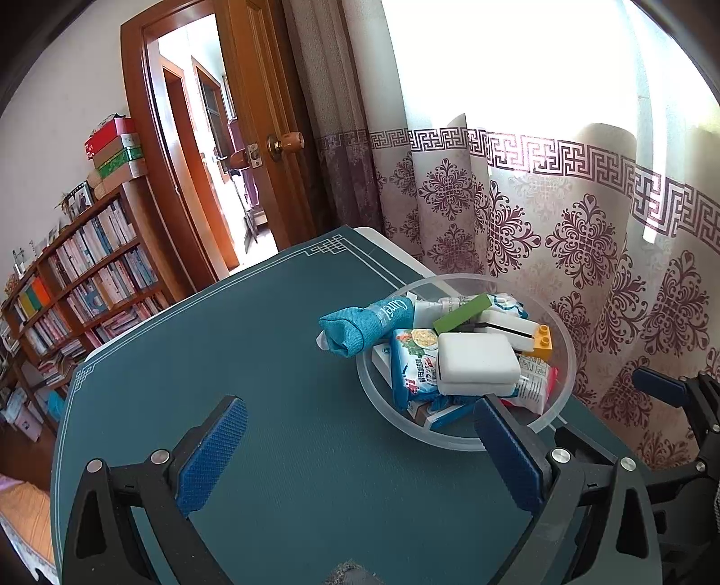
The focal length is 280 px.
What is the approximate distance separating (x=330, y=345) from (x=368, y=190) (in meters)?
0.710

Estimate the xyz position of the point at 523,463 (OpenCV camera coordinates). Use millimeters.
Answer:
(50, 45, 66)

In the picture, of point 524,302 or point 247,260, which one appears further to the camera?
point 247,260

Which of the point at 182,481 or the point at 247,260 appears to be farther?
the point at 247,260

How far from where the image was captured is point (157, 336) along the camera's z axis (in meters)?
0.418

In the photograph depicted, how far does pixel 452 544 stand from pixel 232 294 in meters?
0.493

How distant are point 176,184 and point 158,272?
1.480 ft

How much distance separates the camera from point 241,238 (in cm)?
272.8

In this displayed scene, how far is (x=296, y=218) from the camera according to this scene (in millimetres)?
689

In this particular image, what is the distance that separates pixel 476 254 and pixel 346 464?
0.458 metres

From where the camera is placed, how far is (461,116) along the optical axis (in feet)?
1.419

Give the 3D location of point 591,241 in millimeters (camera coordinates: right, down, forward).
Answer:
(324, -106, 282)

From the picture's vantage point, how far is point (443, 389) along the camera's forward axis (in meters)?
0.188

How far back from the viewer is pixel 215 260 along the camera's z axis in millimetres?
1379

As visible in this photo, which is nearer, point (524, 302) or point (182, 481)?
point (182, 481)

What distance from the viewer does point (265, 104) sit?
0.502 meters

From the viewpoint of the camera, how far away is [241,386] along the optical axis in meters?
0.309

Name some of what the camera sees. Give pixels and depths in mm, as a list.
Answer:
- teal worktop (225, 351): 359 mm
